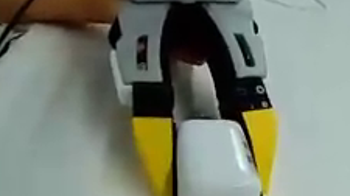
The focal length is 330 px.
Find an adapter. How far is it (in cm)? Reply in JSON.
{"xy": [215, 179], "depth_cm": 14.4}
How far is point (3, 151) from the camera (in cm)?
17.1
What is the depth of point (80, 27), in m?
0.333
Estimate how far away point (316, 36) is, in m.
0.481
